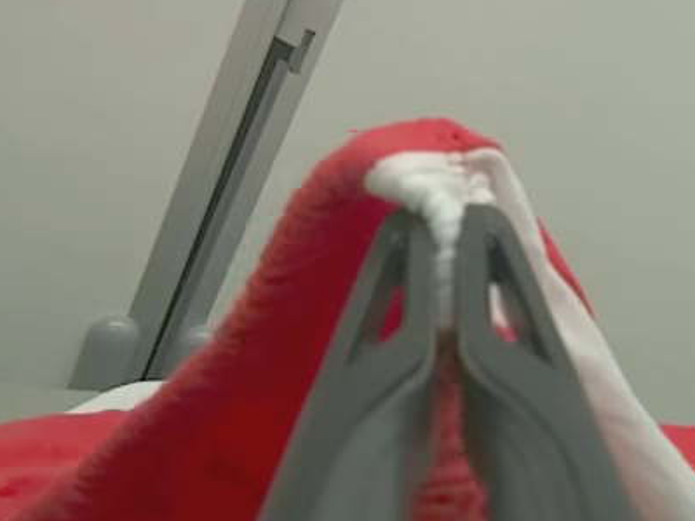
<question>What's the z-distance of the surface at (32, 305) from the camera? Report lengths in centimeters.</question>
<answer>66.4</answer>
<question>I'm wondering how far the surface at (249, 159) is from the surface at (63, 162). Report lengths in centimeters.</question>
<answer>13.1</answer>
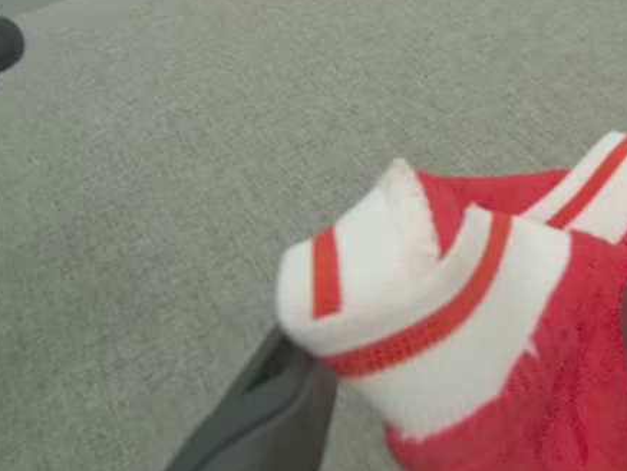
<question>What's the z-distance of the surface at (93, 411) from the camera? Report lengths in centimeters.</question>
<answer>20.7</answer>
<question>I'm wondering how far the surface at (93, 411) is from the surface at (408, 92). Report lengths in centimeters.</question>
<answer>16.1</answer>
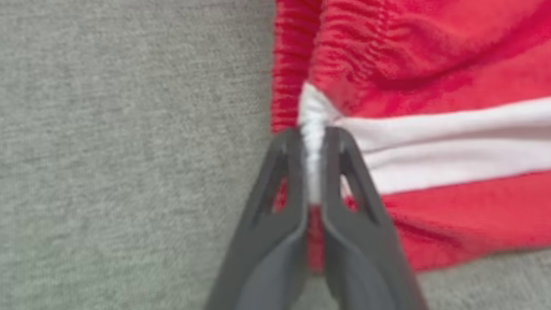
<question>What's the z-distance of the surface at (193, 208) from the camera? Report lengths in centimeters.</question>
<answer>11.5</answer>
<question>I'm wondering how far the surface at (343, 238) is from the surface at (489, 5). Report lengths in centimeters.</question>
<answer>8.1</answer>
